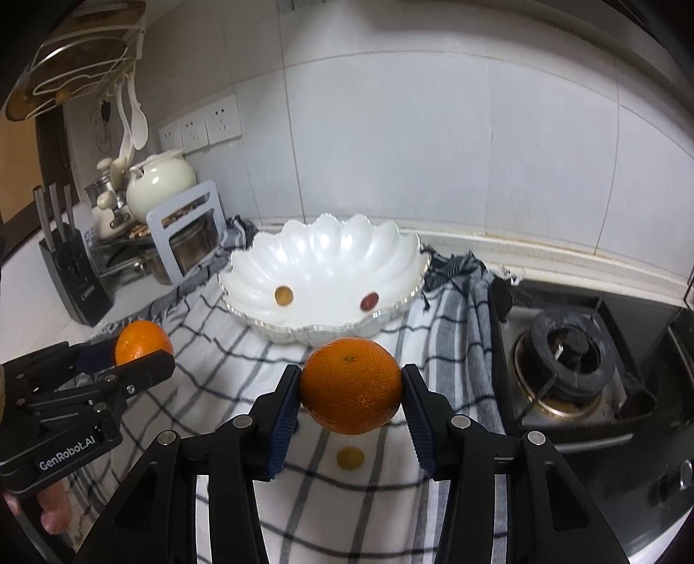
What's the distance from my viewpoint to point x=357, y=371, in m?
~0.104 m
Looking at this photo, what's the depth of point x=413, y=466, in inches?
~7.6 in
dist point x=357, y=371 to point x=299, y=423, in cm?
~16.9 cm
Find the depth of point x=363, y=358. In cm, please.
~10.9 cm
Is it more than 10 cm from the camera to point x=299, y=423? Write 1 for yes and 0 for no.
1
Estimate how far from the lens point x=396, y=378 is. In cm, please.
~10.8 cm
